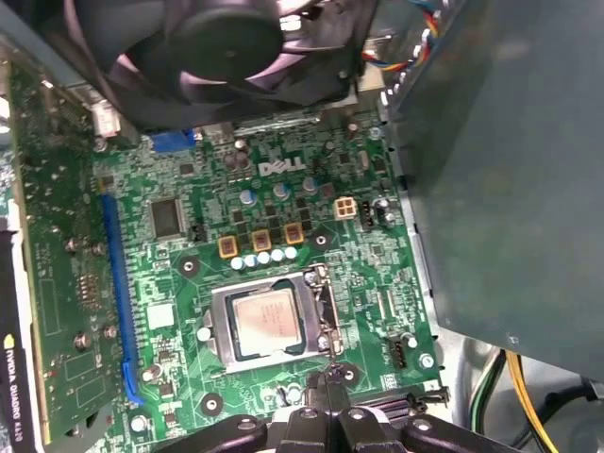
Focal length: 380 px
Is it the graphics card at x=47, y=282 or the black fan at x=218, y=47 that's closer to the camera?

the black fan

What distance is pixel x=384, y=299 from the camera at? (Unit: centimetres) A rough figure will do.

21 cm

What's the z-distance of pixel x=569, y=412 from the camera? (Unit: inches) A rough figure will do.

8 in

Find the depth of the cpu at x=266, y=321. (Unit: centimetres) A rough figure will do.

20 cm

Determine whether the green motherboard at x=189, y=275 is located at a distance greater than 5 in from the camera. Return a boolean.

true

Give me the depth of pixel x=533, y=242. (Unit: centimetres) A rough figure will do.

12 cm

